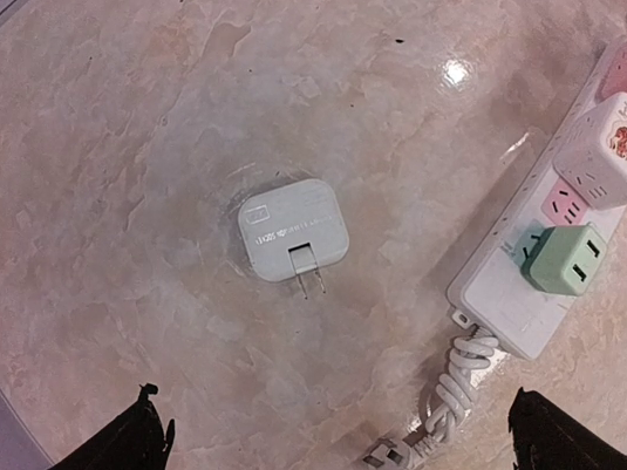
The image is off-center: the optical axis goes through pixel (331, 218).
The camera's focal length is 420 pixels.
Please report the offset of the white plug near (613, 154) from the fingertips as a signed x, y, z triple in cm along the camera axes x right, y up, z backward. (16.9, 9.0, -11.4)
